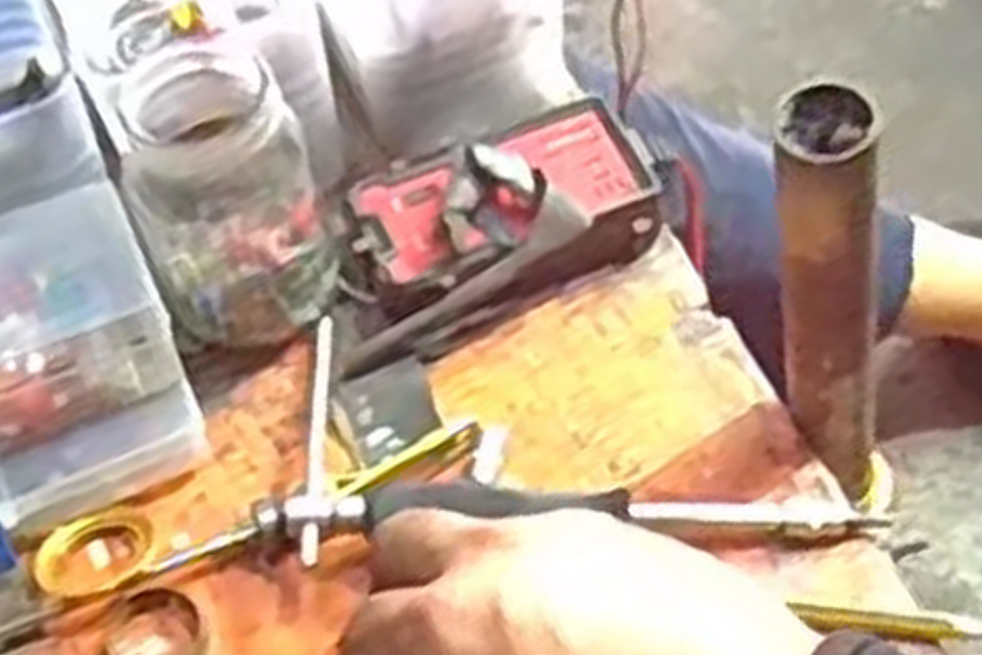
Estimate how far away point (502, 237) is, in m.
0.579
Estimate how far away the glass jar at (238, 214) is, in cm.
57.1
